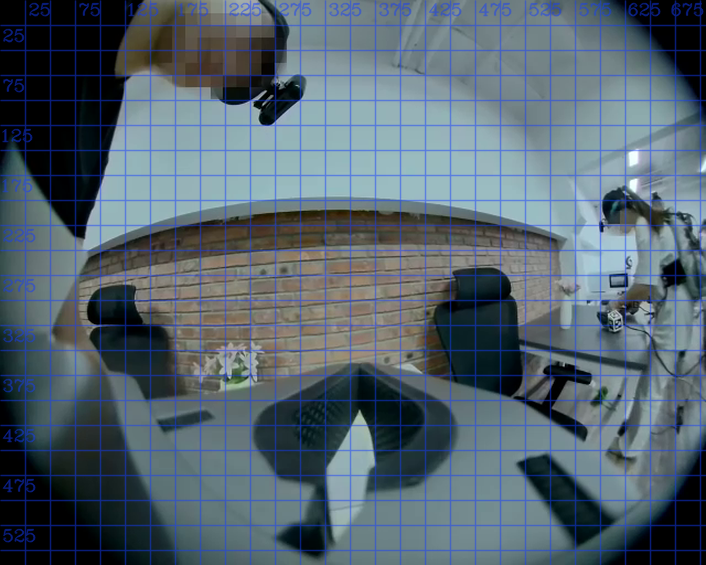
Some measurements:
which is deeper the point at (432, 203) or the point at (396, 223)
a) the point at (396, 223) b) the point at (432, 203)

a)

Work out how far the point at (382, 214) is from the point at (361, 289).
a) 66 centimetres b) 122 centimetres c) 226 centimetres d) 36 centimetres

d)

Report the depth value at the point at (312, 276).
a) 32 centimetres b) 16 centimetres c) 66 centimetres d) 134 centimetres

c)

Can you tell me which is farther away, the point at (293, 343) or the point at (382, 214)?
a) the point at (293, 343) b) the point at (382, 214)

b)

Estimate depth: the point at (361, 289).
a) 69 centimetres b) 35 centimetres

a)

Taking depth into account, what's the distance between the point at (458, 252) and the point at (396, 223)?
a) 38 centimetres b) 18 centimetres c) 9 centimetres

a)

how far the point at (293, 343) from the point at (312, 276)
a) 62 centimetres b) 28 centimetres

b)

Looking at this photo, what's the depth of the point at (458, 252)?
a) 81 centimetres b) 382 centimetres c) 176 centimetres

a)

